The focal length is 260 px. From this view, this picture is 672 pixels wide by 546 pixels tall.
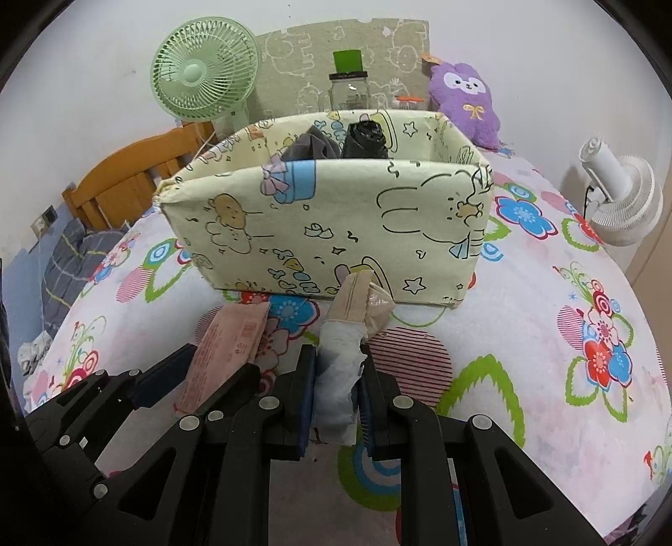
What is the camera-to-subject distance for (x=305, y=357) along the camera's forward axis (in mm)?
106

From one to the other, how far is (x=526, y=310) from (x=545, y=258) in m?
0.08

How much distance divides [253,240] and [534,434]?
199 millimetres

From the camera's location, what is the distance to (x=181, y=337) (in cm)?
17.4

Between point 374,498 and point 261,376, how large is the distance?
0.10m

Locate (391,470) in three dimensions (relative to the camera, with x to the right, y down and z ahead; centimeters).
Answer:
(2.8, 9.0, 10.2)

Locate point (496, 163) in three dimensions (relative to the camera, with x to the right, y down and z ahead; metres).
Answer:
(0.269, -0.206, 0.330)

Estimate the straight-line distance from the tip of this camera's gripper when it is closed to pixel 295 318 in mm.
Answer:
55

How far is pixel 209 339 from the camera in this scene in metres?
0.15

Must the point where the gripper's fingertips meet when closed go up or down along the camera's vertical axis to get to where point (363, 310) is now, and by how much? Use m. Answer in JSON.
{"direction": "up", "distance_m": 0.026}

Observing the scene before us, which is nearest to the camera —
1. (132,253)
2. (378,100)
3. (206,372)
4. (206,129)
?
(206,372)

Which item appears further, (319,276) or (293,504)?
(319,276)

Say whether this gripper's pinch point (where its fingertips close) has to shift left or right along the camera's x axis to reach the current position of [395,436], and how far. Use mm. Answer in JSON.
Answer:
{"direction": "right", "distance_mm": 17}

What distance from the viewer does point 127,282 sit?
235mm

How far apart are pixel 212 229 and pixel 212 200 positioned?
0.03 meters

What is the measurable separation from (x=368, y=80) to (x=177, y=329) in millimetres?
603

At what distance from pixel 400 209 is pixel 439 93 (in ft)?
1.54

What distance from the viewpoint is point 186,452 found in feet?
0.17

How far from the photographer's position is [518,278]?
16.9 cm

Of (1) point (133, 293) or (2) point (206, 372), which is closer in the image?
(2) point (206, 372)

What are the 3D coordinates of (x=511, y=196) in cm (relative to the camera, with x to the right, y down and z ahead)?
(22.2, -11.4, 25.4)

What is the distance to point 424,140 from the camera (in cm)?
20.5

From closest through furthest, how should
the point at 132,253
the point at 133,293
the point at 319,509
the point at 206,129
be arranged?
1. the point at 319,509
2. the point at 133,293
3. the point at 132,253
4. the point at 206,129

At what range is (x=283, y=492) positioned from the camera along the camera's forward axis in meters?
0.10

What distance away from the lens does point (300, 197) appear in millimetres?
118

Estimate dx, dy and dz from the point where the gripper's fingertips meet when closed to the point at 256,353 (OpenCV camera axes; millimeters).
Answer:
(-51, 5, 29)

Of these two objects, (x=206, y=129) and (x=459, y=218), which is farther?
(x=206, y=129)
